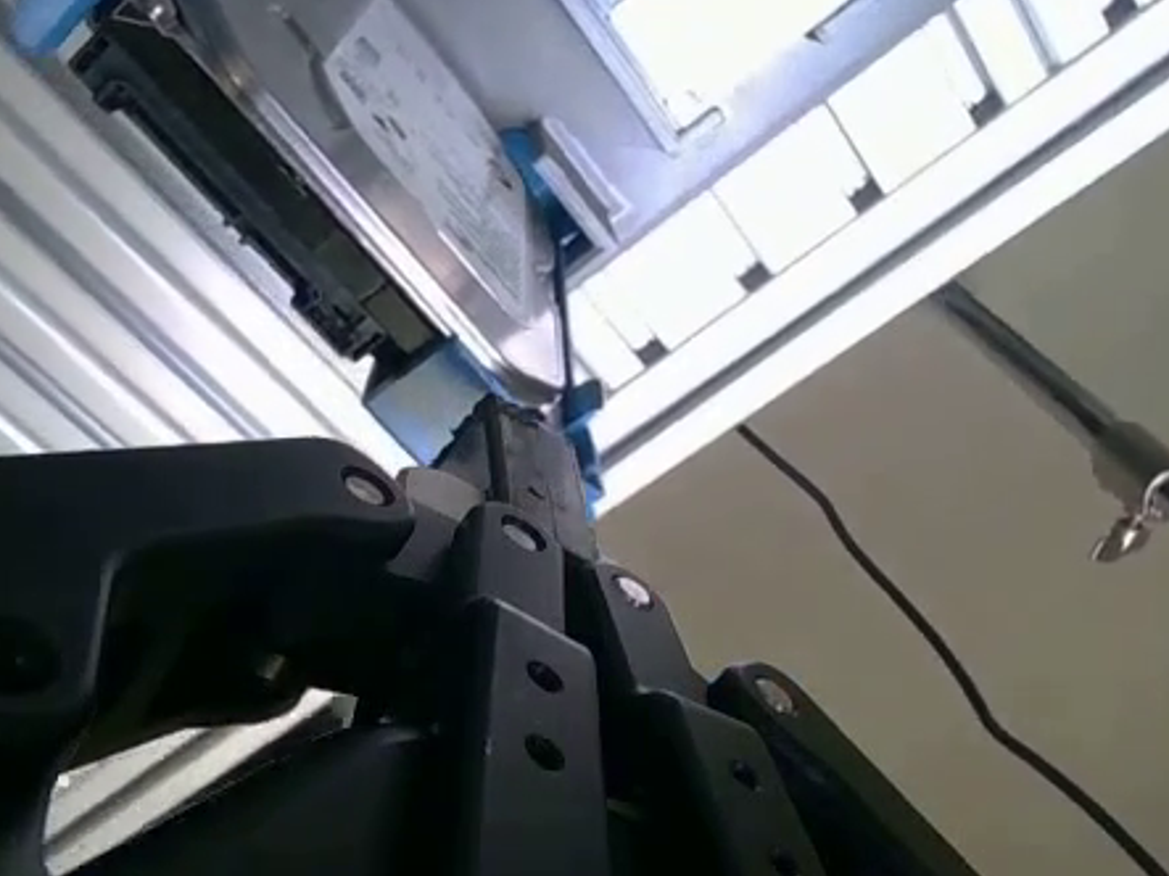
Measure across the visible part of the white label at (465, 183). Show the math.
Real size: about 6.0 cm
Endpoints: (350, 32), (532, 271)
Size in the image = sqrt((532 - 350)^2 + (271 - 32)^2) = 300 px
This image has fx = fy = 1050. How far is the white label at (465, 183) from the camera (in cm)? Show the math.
Depth = focal length * real size / size in the image = 1050 * 6.0 / 300 = 21.0 cm
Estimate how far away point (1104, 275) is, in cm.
116.8
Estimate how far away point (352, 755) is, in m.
0.085
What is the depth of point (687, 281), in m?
0.325
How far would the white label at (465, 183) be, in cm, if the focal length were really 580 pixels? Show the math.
Depth = focal length * real size / size in the image = 580 * 6.0 / 300 = 11.6 cm
